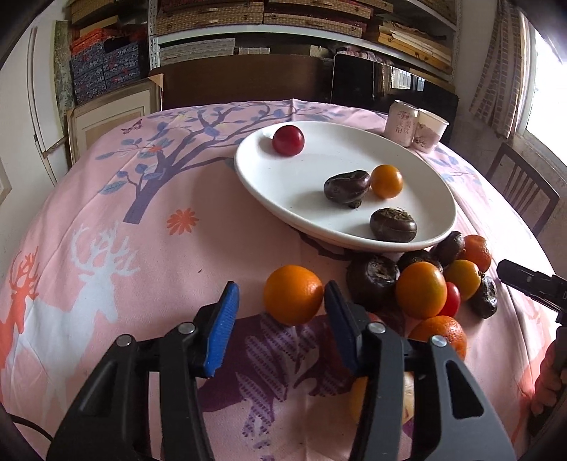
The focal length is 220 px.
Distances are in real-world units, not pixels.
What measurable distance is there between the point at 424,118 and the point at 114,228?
1.735ft

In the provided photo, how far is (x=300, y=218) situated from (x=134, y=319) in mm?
138

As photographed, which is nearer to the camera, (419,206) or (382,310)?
(382,310)

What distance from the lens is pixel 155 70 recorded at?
0.724 metres

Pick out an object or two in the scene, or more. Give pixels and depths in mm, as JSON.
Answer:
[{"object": "worktop", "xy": [106, 220], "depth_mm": 179}, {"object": "red fruit", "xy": [288, 140], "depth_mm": 249}, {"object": "lone orange", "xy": [293, 295], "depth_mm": 111}, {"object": "white plate", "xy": [318, 198], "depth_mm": 211}]

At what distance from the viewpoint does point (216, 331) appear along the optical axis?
0.077 m

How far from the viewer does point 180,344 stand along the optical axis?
6.5 cm

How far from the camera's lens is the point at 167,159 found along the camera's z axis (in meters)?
0.268

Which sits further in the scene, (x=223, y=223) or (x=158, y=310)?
(x=223, y=223)

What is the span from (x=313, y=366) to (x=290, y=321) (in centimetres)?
3.4

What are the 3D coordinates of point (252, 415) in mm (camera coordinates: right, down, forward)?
(-16, 101, 89)

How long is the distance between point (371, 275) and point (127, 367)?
143mm

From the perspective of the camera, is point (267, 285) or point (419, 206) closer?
point (267, 285)

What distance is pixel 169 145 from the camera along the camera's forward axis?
0.986 feet

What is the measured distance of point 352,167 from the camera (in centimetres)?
26.7

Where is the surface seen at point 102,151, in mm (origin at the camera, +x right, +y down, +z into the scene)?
(-347, -160, 295)

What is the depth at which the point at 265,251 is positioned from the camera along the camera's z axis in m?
0.169

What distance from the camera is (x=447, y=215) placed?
176 millimetres
